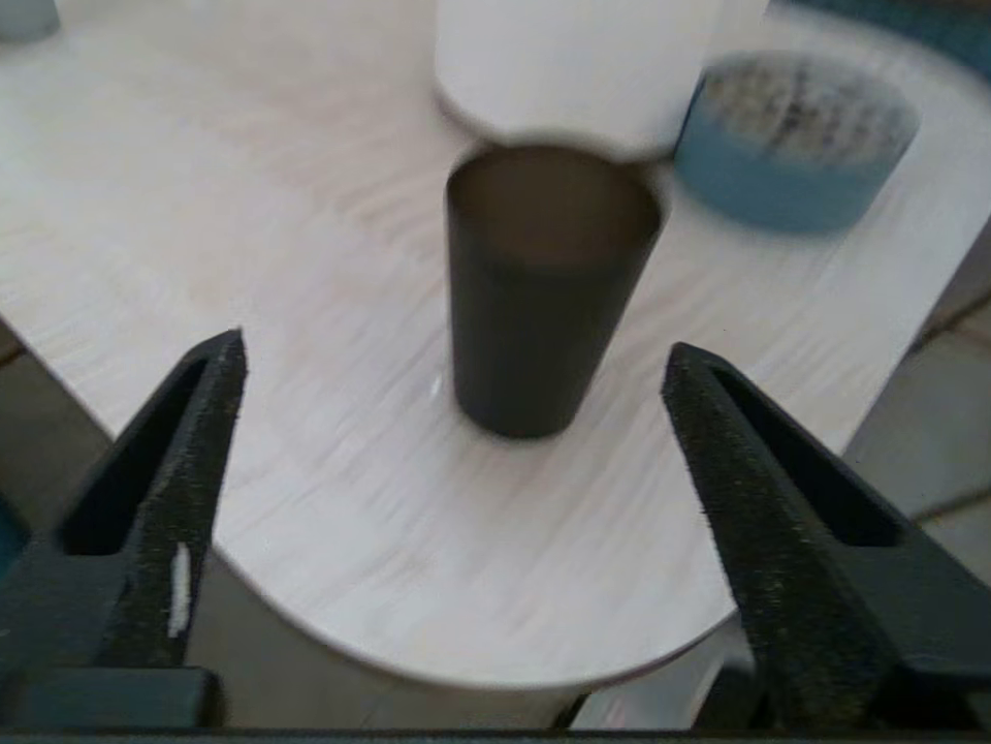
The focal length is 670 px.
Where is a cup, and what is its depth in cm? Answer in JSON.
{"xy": [542, 284], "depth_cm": 22.2}
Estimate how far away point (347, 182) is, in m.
0.44
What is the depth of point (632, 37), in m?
0.36
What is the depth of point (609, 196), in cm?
25.3
